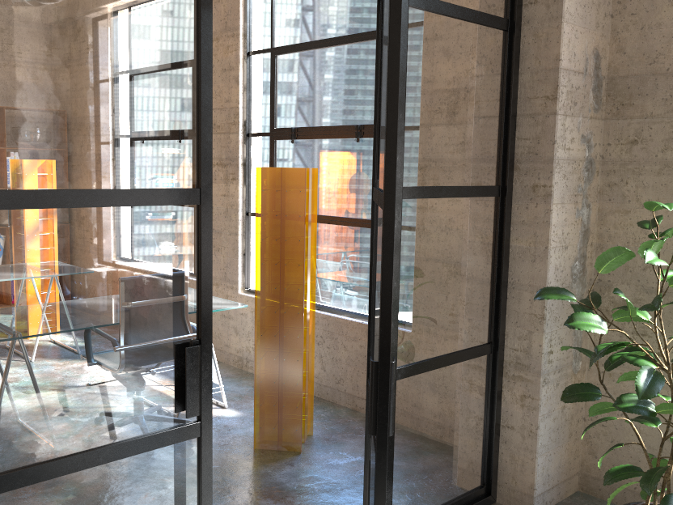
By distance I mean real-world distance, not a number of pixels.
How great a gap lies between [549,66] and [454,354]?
1.36 metres

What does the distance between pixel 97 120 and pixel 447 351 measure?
191cm

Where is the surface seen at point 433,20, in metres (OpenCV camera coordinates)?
(0.39, -0.94, 2.95)

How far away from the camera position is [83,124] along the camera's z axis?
1.95m

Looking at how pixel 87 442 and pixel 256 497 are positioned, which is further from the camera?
pixel 256 497

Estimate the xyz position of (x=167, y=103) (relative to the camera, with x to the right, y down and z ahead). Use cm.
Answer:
(-51, -44, 213)

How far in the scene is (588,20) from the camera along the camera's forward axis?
3346mm

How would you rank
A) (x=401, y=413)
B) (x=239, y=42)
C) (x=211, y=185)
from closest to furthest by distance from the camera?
(x=211, y=185) < (x=401, y=413) < (x=239, y=42)

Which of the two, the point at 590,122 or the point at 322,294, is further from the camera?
the point at 322,294

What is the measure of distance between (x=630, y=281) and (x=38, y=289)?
2.73m

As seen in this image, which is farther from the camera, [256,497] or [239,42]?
[239,42]

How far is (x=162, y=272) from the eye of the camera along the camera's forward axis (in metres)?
2.17

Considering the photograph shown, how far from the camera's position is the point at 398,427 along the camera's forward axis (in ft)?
10.0

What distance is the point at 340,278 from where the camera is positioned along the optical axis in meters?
5.03

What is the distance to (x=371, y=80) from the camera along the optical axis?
470 centimetres

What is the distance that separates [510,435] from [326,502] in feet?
3.16

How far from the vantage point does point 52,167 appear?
190cm

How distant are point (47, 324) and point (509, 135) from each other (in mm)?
2265

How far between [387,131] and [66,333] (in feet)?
3.47

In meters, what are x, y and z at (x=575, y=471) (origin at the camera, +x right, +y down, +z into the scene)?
(1.23, 1.13, 3.73)

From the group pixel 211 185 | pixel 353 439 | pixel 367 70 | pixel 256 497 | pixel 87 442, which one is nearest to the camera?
pixel 87 442

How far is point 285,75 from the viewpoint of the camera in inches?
209

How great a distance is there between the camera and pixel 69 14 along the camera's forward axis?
1.89 m
